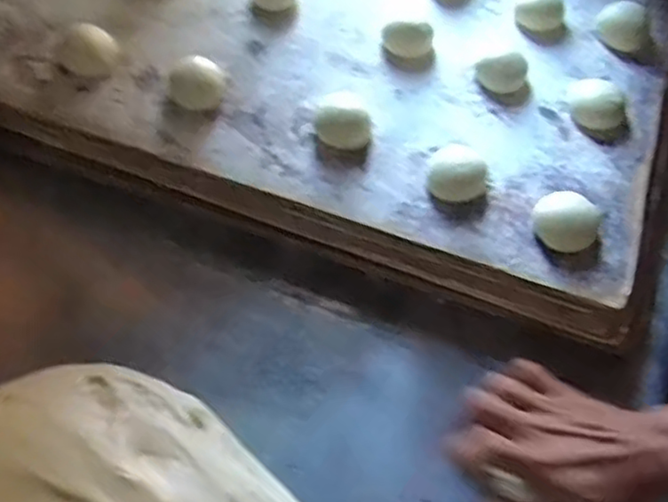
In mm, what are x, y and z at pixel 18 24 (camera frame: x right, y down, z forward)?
(-269, -194, 610)

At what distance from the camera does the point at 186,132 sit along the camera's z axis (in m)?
0.557

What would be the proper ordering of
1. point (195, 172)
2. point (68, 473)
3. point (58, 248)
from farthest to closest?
point (58, 248)
point (195, 172)
point (68, 473)

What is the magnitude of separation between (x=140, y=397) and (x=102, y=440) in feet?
0.127

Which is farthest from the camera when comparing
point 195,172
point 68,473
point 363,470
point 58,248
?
point 58,248

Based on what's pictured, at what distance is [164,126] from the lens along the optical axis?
1.835 feet

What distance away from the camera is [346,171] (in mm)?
543

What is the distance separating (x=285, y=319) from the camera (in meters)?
0.544

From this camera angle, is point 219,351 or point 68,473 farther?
point 219,351

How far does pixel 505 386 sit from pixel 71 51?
0.432 meters

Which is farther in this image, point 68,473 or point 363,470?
point 363,470

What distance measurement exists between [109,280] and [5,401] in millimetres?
139

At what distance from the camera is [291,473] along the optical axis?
494 millimetres

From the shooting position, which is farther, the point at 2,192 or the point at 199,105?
the point at 2,192

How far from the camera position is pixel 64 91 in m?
0.572

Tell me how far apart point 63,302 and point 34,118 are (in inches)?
5.87

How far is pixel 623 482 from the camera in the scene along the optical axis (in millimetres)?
446

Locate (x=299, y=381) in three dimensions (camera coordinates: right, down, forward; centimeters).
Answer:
(-2.5, 9.6, 52.3)

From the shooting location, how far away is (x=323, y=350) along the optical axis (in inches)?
20.97

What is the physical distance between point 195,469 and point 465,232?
0.247 metres

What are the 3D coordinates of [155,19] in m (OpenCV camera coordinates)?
(-0.156, -0.202, 0.617)

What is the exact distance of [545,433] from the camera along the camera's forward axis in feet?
1.538

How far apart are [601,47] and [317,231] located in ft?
0.997
